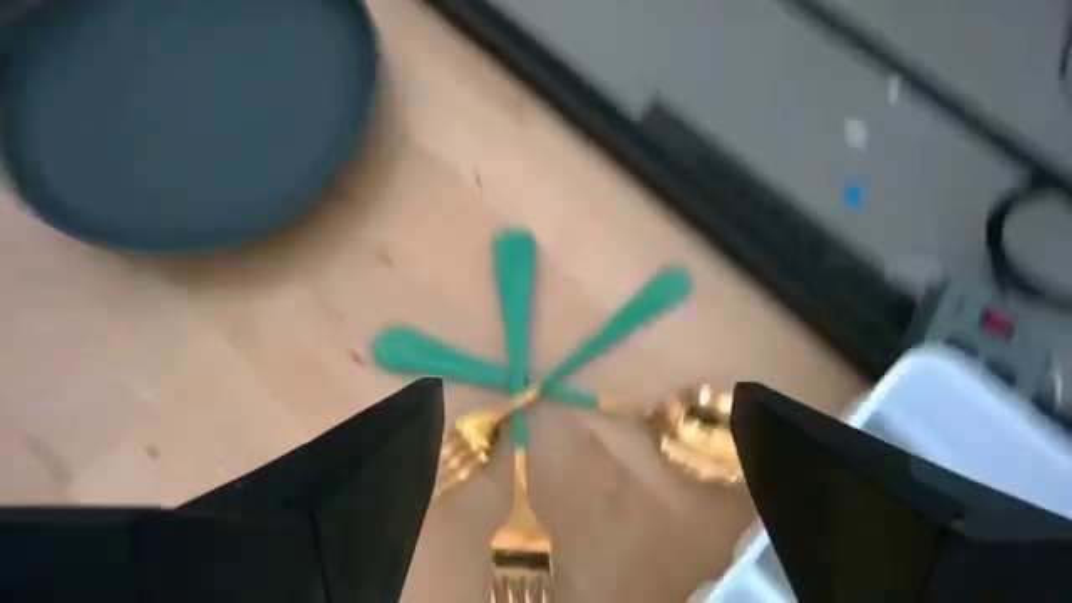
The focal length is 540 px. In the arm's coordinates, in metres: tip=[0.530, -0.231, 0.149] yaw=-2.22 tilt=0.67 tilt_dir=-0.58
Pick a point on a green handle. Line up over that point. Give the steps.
Green handle: pixel (515, 243)
Going straight down, the gripper lands at: (577, 441)
Error right in the picture ≈ -0.029 m
Error up in the picture ≈ 0.095 m
Picture right, in the arm's axes = (cos(yaw), sin(yaw)) = (cos(-2.22), sin(-2.22)) = (-0.605, -0.797)
Picture up, in the arm's axes = (-sin(yaw), cos(yaw)) = (0.797, -0.605)
Move = error right × picture right + error up × picture up = -0.029 × (-0.605, -0.797) + 0.095 × (0.797, -0.605) = (0.093, -0.034) m
Goal = tip + move = (0.530, -0.231) + (0.093, -0.034) = (0.623, -0.265) m
Length of the move = √(0.093² + (-0.034)²) = 0.099 m
Lined up before the move (within 0.02 m)? 0.099 ≥ 0.02, so no
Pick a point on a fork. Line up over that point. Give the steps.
Fork: pixel (471, 438)
Going straight down, the gripper lands at: (577, 441)
Error right in the picture ≈ -0.048 m
Error up in the picture ≈ 0.002 m
Picture right, in the arm's axes = (cos(yaw), sin(yaw)) = (cos(-2.22), sin(-2.22)) = (-0.605, -0.797)
Picture up, in the arm's axes = (-sin(yaw), cos(yaw)) = (0.797, -0.605)
Move = error right × picture right + error up × picture up = -0.048 × (-0.605, -0.797) + 0.002 × (0.797, -0.605) = (0.031, 0.037) m
Goal = tip + move = (0.530, -0.231) + (0.031, 0.037) = (0.561, -0.194) m
Length of the move = √(0.031² + 0.037²) = 0.048 m
Lined up before the move (within 0.02 m)? 0.048 ≥ 0.02, so no
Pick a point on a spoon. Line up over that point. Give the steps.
Spoon: pixel (687, 421)
Going straight down, the gripper lands at: (577, 441)
Error right in the picture ≈ 0.049 m
Error up in the picture ≈ 0.008 m
Picture right, in the arm's axes = (cos(yaw), sin(yaw)) = (cos(-2.22), sin(-2.22)) = (-0.605, -0.797)
Picture up, in the arm's axes = (-sin(yaw), cos(yaw)) = (0.797, -0.605)
Move = error right × picture right + error up × picture up = 0.049 × (-0.605, -0.797) + 0.008 × (0.797, -0.605) = (-0.023, -0.044) m
Goal = tip + move = (0.530, -0.231) + (-0.023, -0.044) = (0.507, -0.275) m
Length of the move = √((-0.023)² + (-0.044)²) = 0.050 m
Lined up before the move (within 0.02 m)? 0.050 ≥ 0.02, so no
